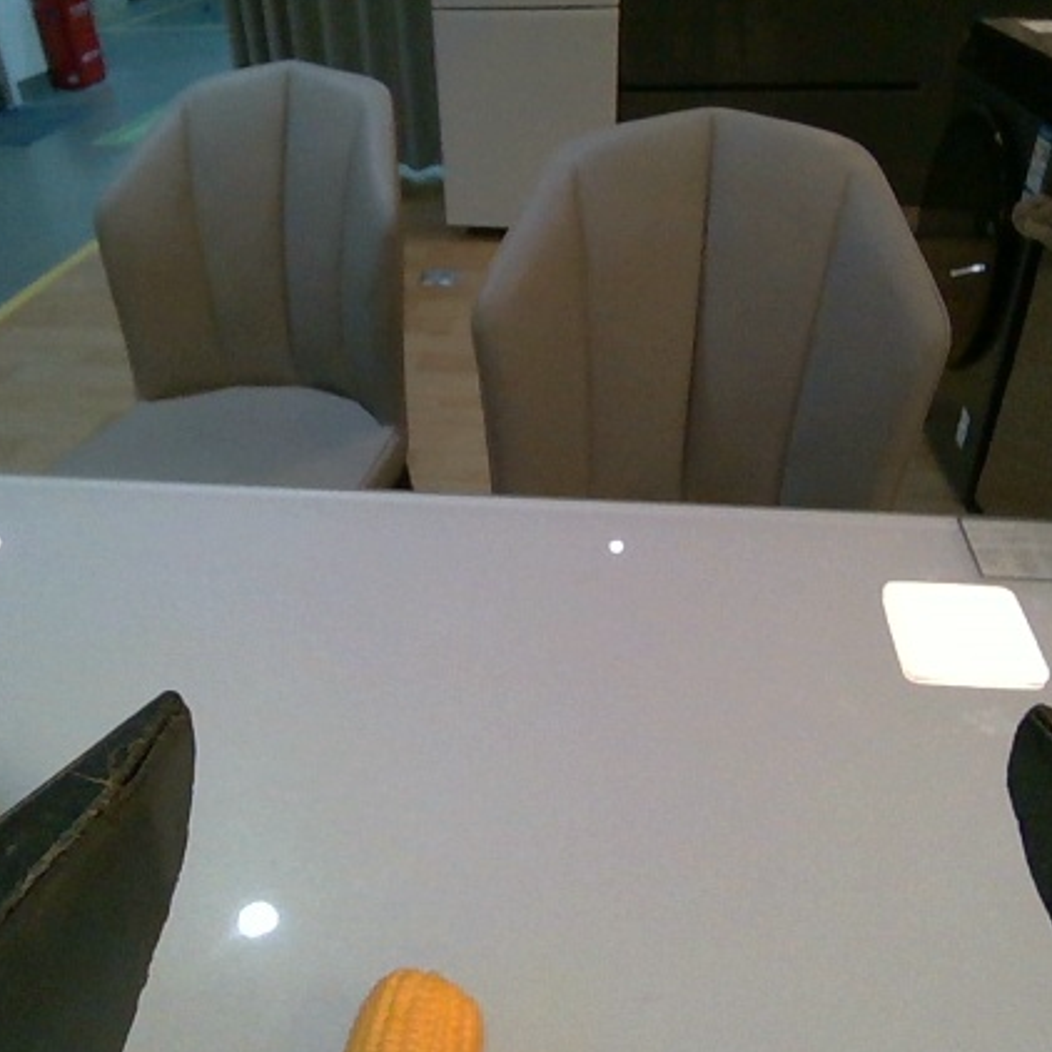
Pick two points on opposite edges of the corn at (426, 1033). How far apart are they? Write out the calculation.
Physical size ~ 5.2 cm
Edges: (352, 1033), (482, 1033)
Apparent size = 482 - 352 = 130 px
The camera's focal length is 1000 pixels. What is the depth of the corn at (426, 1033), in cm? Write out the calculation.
Depth = focal length * physical size / apparent size = 1000 * 5.2 / 130 = 40.0 cm
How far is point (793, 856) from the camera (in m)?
0.52
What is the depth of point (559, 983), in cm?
44.8
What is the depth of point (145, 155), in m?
1.32
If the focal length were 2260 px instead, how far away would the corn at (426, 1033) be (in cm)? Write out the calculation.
Depth = focal length * physical size / apparent size = 2260 * 5.2 / 130 = 90.4 cm
